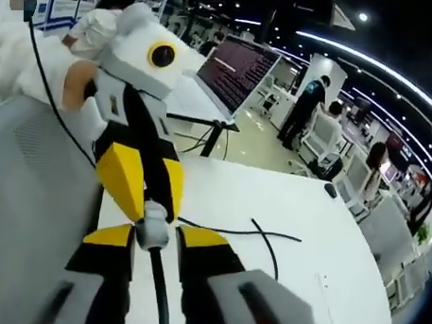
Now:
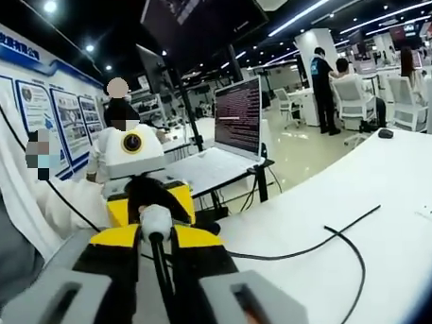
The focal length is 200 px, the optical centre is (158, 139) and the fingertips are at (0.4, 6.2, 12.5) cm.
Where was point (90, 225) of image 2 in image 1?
[48, 99]
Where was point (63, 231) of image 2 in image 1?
[3, 88]
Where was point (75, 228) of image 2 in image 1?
[17, 90]
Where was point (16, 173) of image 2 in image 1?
out of view
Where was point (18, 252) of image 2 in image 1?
out of view
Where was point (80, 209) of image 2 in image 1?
[47, 73]
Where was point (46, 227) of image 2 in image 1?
out of view
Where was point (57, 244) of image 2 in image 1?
out of view
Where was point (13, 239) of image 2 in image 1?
out of view
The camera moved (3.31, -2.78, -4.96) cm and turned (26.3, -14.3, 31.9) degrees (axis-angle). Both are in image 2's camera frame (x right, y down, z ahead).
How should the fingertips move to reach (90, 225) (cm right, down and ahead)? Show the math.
In image 1: (48, 99)
Lens distortion: too large to triangulate
Estimated depth ≈ 29.0 cm
Right of the camera ≈ -11.1 cm
Down from the camera ≈ 14.1 cm
Offset = (right, down, depth) - fingertips = (-11.1, 14.1, 29.0) - (0.4, 6.2, 12.5) = (-11.5, 7.9, 16.5) cm
Would the fingertips close on that exact spot? no
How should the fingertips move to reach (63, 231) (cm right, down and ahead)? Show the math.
In image 1: (3, 88)
Lens distortion: too large to triangulate
Estimated depth ≈ 29.2 cm
Right of the camera ≈ -16.5 cm
Down from the camera ≈ 16.2 cm
Offset = (right, down, depth) - fingertips = (-16.5, 16.2, 29.2) - (0.4, 6.2, 12.5) = (-16.9, 10.0, 16.7) cm
Would the fingertips close on that exact spot? no
